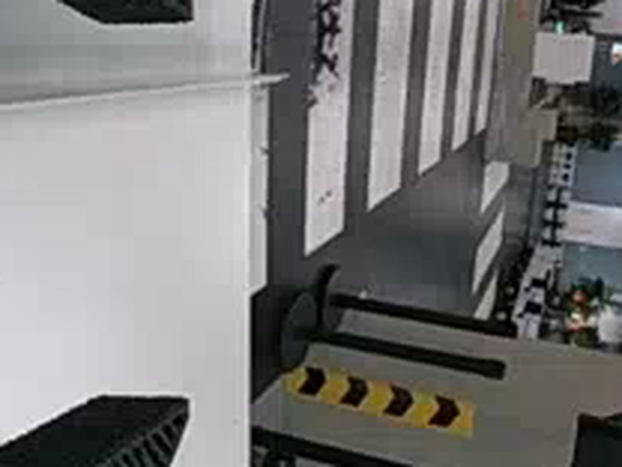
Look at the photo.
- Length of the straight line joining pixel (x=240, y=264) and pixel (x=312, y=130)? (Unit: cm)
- 196.4 centimetres.
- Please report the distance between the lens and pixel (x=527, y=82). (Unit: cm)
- 704.3 centimetres.
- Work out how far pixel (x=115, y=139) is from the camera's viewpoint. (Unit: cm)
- 52.6 centimetres.
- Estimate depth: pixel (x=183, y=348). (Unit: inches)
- 25.8 inches.
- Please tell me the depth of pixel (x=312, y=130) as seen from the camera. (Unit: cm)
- 263.8 centimetres.
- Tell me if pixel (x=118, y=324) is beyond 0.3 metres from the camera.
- Yes.
